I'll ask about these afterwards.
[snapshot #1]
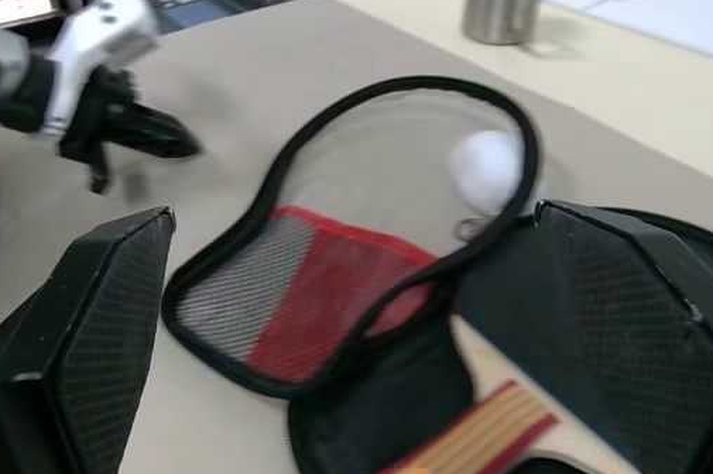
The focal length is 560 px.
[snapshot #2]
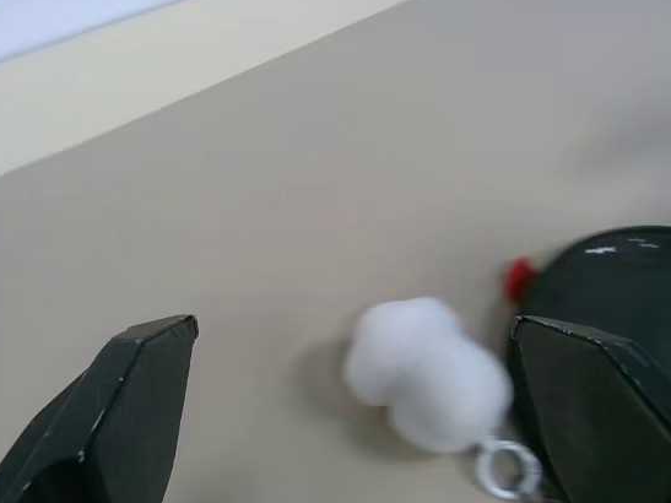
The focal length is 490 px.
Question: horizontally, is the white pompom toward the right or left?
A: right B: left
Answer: A

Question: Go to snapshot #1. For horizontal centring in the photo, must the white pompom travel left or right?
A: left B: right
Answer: A

